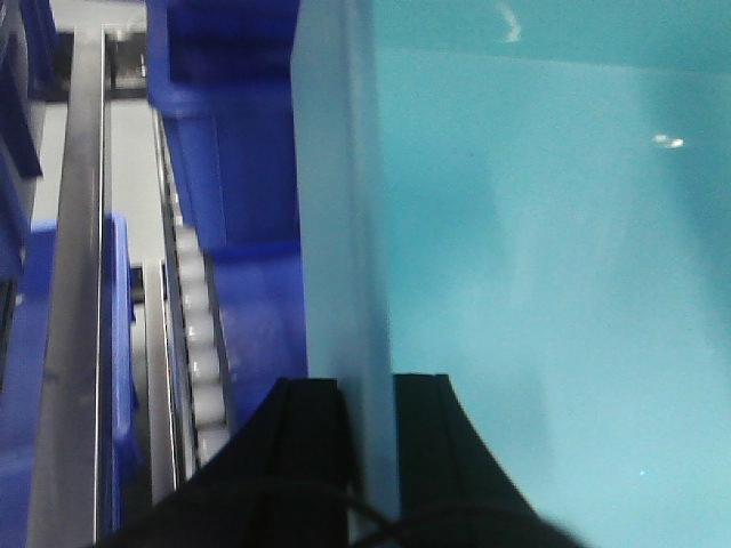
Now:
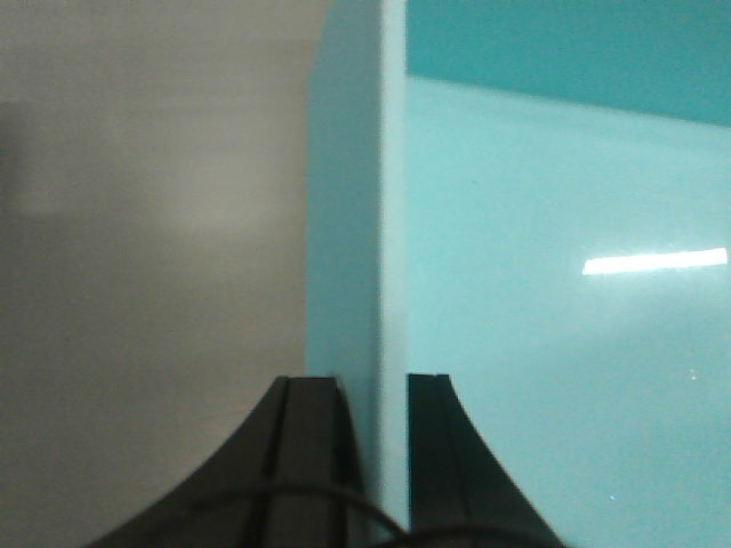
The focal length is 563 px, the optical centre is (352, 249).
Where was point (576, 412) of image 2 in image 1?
[592, 311]
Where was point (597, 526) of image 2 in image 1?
[604, 424]
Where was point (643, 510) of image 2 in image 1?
[652, 410]
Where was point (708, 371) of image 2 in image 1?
out of view
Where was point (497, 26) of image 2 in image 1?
out of view
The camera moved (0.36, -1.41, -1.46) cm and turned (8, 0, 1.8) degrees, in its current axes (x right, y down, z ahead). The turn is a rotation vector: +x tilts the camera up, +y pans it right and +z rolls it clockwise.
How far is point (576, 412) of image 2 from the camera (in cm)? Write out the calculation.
In image 1: (592, 311)
Lens distortion: small
Corrected for the turn = (592, 311) rotated by (-8, 0, -1.8) degrees = (601, 384)
Parallax in y = 384 − 412 = -28 px
Pixels from centre = 384 − 249 = 135 px
Depth = (focal length × move down − pixels from centre × move ahead) ÷ parallax = (563 × (-1.41) − 135 × (-1.46)) ÷ (-28) = (-793.83 − (-197.1)) ÷ (-28) = -596.73 ÷ (-28) = 21.3 cm
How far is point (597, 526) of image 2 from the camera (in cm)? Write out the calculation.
In image 1: (604, 424)
Lens distortion: small
Corrected for the turn = (604, 424) rotated by (-8, 0, -1.8) degrees = (625, 506)
Parallax in x = 625 − 597 = 28 px
Pixels from centre = 625 − 352 = 273 px
Depth = (focal length × move right − pixels from centre × move ahead) ÷ parallax = (563 × 0.36 − 273 × (-1.46)) ÷ 28 = (202.68 − (-398.58)) ÷ 28 = 601.26 ÷ 28 = 21.5 cm
